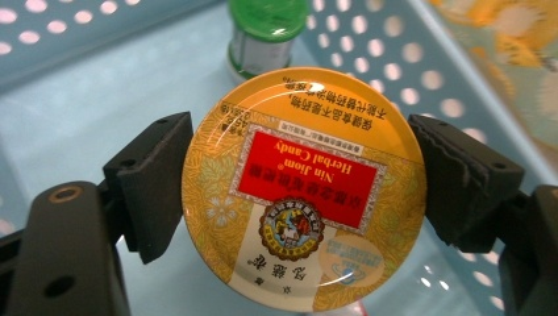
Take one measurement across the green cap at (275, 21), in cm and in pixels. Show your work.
Actual span ≈ 3.4 cm
Edge pixels: (234, 21), (304, 21)
Apparent span = 304 - 234 = 70 px
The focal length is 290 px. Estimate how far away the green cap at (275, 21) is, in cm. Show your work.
Depth = focal length × actual span / apparent span = 290 × 3.4 / 70 = 14.1 cm
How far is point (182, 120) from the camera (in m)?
0.09
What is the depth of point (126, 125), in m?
0.17
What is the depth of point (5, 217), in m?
0.14
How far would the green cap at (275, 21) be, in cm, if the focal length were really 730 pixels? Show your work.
Depth = focal length × actual span / apparent span = 730 × 3.4 / 70 = 35.5 cm
